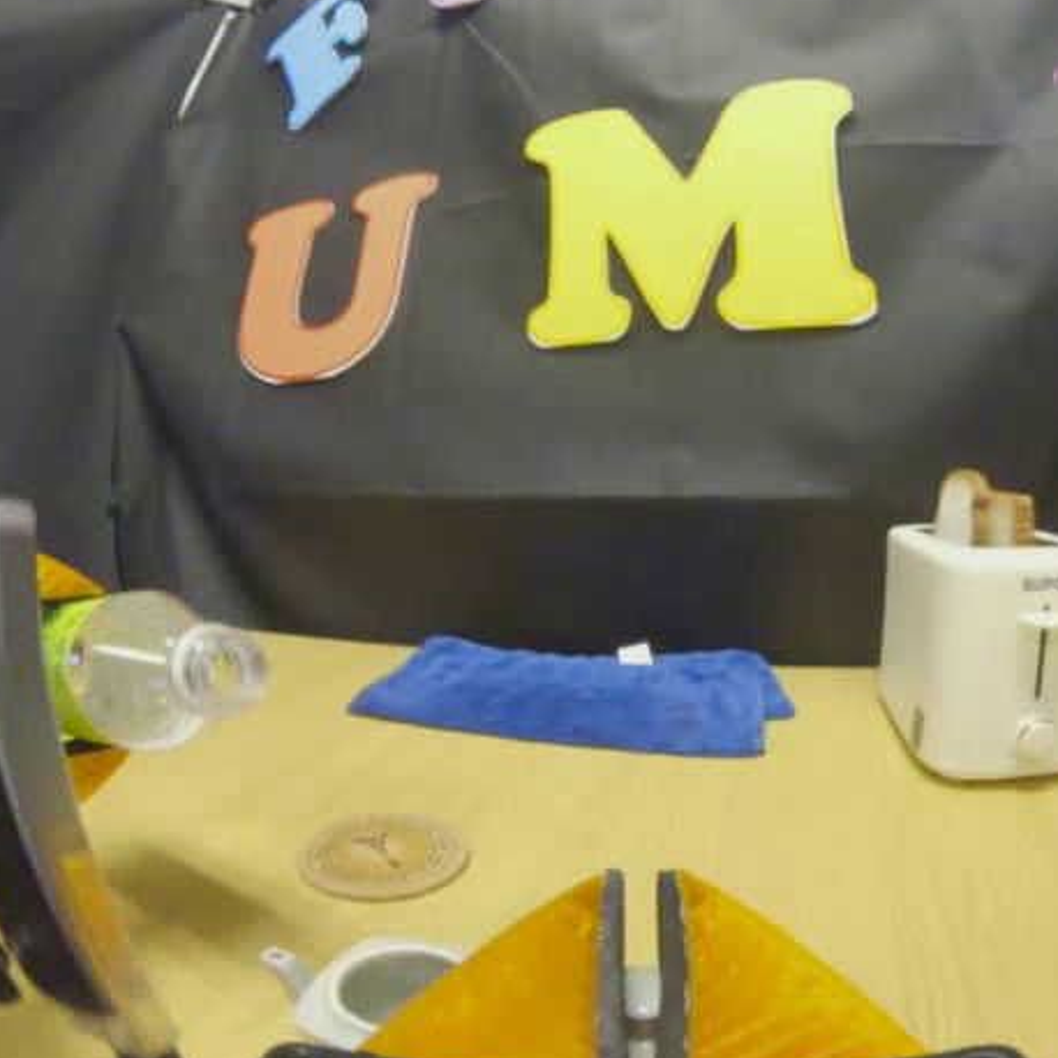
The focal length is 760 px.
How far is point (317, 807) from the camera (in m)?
0.440
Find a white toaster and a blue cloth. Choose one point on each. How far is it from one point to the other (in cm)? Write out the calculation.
White toaster: pixel (1001, 613), depth ≈ 41.7 cm
Blue cloth: pixel (682, 705), depth ≈ 61.7 cm
Gap in the image plane ≈ 19.9 cm
Depth gap = 61.7 - 41.7 = 20.0 cm
Distance = sqrt(gap in the image plane^2 + depth gap^2) = sqrt(19.9^2 + 20.0^2) = 28.2 cm
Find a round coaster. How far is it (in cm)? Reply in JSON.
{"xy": [384, 855], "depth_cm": 37.9}
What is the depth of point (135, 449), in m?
1.021
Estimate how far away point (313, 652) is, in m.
0.837
